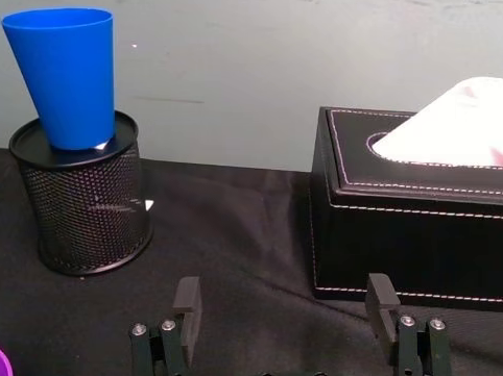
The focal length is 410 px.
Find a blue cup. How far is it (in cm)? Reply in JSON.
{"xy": [61, 45], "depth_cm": 22.7}
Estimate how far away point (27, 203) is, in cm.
36.7
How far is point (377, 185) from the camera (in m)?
0.25
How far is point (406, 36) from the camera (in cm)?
60.2
